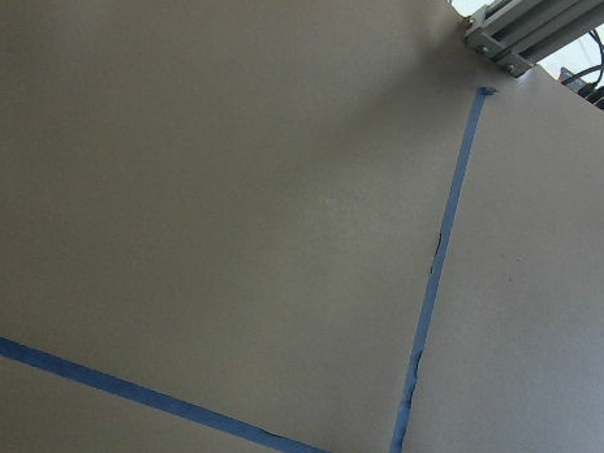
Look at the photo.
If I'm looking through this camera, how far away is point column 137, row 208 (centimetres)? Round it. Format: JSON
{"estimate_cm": 39}
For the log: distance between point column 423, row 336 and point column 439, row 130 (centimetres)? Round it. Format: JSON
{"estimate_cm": 17}
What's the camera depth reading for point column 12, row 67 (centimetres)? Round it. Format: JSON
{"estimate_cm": 38}
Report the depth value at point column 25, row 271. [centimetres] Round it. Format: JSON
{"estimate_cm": 36}
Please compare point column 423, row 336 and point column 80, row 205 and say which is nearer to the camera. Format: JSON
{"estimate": "point column 80, row 205"}
